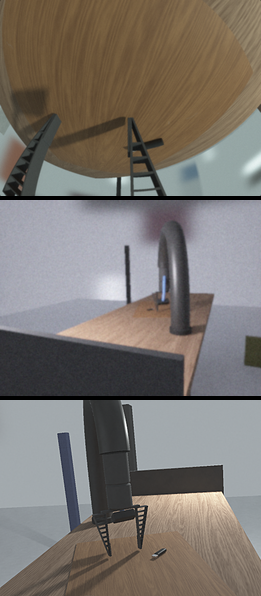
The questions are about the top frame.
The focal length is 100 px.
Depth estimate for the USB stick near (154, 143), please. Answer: 12.7 centimeters
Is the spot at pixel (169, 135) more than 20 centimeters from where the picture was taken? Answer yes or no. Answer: no
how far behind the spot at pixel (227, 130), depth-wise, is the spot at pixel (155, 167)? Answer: 12.5 centimeters
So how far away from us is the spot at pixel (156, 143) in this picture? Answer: 12.6 centimeters
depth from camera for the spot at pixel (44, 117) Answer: 10.6 centimeters
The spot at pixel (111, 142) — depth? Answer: 13.8 centimeters
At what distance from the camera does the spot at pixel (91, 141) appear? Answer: 13.8 centimeters
